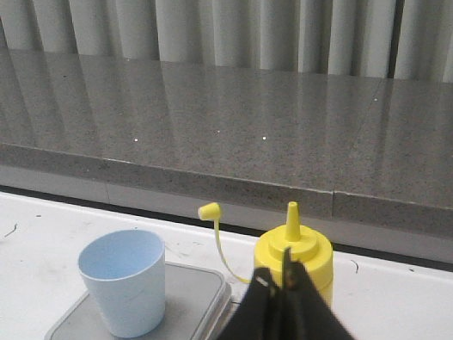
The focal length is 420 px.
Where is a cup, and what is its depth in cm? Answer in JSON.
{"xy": [121, 265], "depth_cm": 41.6}
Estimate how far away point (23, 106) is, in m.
0.866
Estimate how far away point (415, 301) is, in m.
0.505
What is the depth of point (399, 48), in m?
1.056
